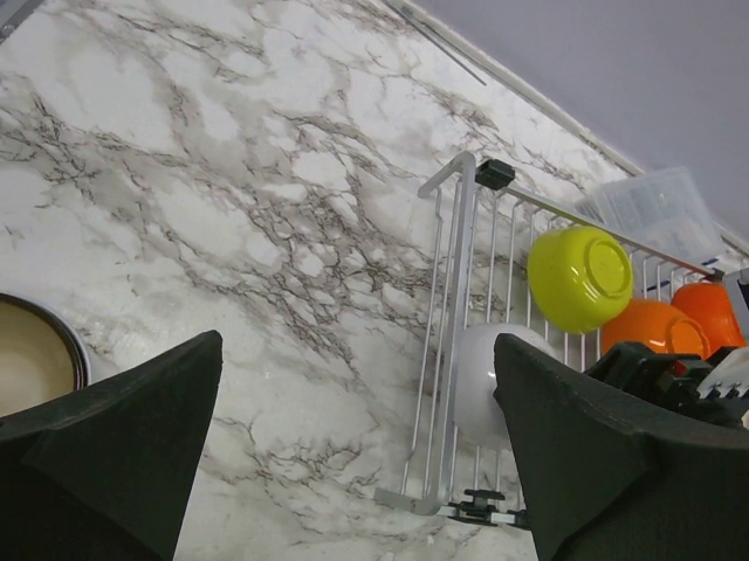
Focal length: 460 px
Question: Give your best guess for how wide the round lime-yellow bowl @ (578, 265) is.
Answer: Around 3.9 inches

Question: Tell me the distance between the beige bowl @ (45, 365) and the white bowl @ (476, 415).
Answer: Around 11.2 inches

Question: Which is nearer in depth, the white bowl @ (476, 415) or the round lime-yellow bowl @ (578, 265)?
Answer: The white bowl

